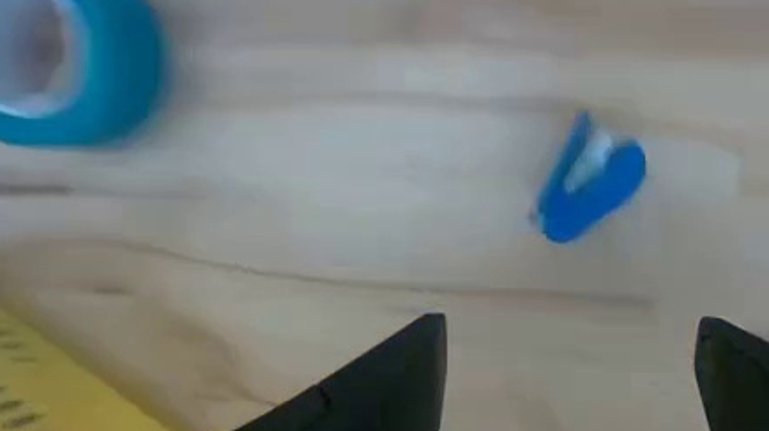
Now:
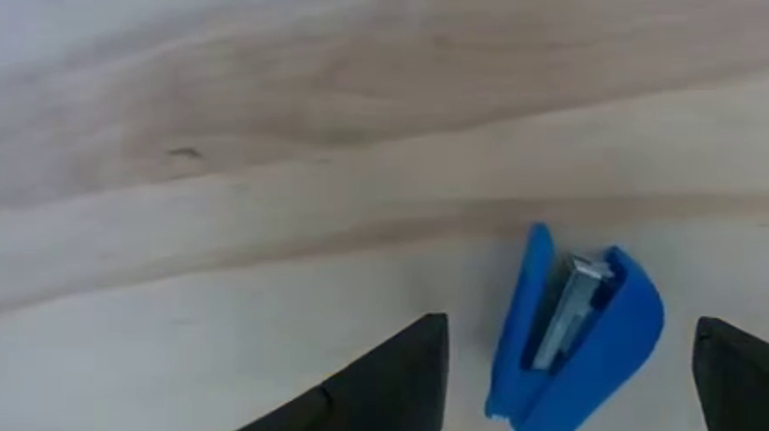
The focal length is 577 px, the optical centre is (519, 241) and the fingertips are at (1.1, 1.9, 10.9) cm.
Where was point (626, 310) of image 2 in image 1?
[622, 163]
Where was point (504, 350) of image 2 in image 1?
[550, 179]
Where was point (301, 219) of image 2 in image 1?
[455, 82]
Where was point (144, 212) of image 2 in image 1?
[374, 60]
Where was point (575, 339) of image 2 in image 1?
[591, 174]
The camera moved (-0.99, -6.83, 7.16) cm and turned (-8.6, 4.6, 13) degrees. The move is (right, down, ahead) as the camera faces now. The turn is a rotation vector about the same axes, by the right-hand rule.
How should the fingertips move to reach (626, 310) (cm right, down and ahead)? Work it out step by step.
Same point in image 1: (622, 163)
Lens distortion: small
With the camera's turn undone = (622, 163) rotated by (8.6, -4.6, -13) degrees = (547, 57)
Shift in y = 57 - 310 = -253 px
Pixels from centre = 57 - 241 = -184 px
Depth = (focal length * move down - pixels from centre * move ahead) / shift = (577 * (-6.83) - (-184) * 7.16) / (-253) = (-3940.91 - (-1317.44)) / (-253) = -2623.47 / (-253) = 10.4 cm
Right of the camera = (x - centre x) * depth / focal length = (626 - 519) * 10.4 / 577 = 1.9 cm
Down from the camera = (y - centre y) * depth / focal length = (310 - 241) * 10.4 / 577 = 1.2 cm
From the fingertips = (right, down, depth) - fingertips = (1.9, 1.2, 10.4) - (1.1, 1.9, 10.9) = (0.8, -0.7, -0.5) cm
Between the fingers? yes
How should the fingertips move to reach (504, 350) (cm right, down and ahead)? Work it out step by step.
Same point in image 1: (550, 179)
Lens distortion: small
With the camera's turn undone = (550, 179) rotated by (8.6, -4.6, -13) degrees = (479, 90)
Shift in y = 90 - 350 = -260 px
Pixels from centre = 90 - 241 = -151 px
Depth = (focal length * move down - pixels from centre * move ahead) / shift = (577 * (-6.83) - (-151) * 7.16) / (-260) = (-3940.91 - (-1081.16)) / (-260) = -2859.75 / (-260) = 11.0 cm
Right of the camera = (x - centre x) * depth / focal length = (504 - 519) * 11.0 / 577 = -0.3 cm
Down from the camera = (y - centre y) * depth / focal length = (350 - 241) * 11.0 / 577 = 2.1 cm
From the fingertips = (right, down, depth) - fingertips = (-0.3, 2.1, 11.0) - (1.1, 1.9, 10.9) = (-1.4, 0.2, 0.1) cm
Between the fingers? yes
